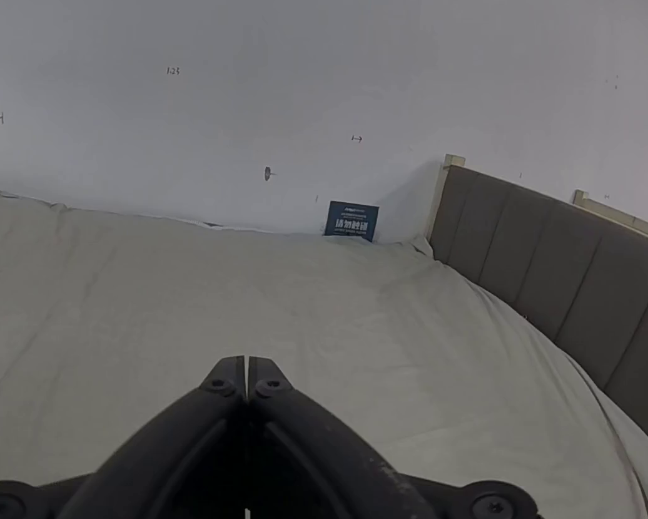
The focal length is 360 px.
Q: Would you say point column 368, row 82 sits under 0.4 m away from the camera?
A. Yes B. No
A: B.
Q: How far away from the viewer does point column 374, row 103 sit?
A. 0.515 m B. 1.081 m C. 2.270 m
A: B.
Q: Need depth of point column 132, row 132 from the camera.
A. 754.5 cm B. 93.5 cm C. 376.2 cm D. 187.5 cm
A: B.
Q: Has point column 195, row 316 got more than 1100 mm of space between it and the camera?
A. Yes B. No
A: B.
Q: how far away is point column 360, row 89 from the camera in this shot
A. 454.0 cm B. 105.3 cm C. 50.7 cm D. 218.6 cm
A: B.
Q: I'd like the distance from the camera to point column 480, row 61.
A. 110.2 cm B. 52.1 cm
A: A.
